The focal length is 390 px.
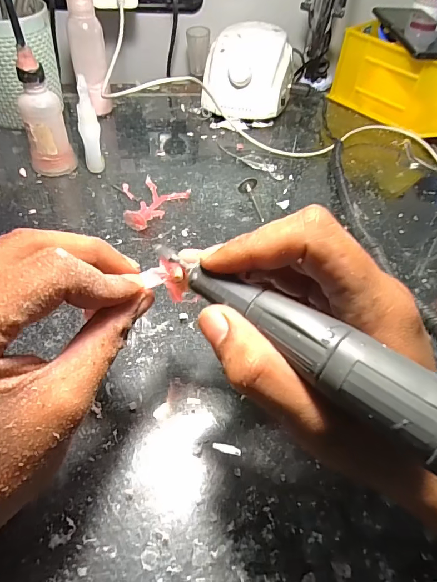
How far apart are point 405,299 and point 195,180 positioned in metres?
0.308

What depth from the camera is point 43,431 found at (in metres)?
0.144

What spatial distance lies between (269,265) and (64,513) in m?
0.172

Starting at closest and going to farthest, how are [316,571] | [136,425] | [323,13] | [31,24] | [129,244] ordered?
[316,571]
[136,425]
[129,244]
[31,24]
[323,13]

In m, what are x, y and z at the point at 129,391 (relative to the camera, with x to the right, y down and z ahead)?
(-0.058, 0.066, 0.254)

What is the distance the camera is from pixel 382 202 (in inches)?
16.05

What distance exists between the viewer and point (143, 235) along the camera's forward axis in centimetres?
35.2

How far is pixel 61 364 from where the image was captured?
0.504ft

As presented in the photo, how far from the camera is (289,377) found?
14.1 centimetres

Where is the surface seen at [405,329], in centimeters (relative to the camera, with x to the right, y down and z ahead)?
(6.8, 1.4, 14.3)

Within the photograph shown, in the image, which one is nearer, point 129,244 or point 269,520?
point 269,520

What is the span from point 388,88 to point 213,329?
48.8 cm

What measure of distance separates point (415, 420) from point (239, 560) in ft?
0.448

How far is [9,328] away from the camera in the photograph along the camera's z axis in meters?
0.132

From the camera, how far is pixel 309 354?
0.136 metres

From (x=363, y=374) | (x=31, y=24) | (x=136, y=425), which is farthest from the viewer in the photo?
(x=31, y=24)

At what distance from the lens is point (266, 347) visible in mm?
143

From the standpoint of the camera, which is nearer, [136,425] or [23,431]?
[23,431]

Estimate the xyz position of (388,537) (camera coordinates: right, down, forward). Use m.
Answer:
(0.092, 0.133, 0.211)

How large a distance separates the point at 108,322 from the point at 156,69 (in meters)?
0.503

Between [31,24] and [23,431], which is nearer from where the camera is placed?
[23,431]

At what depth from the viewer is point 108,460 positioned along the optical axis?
22.6 centimetres

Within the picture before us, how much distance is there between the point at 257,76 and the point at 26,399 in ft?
1.484
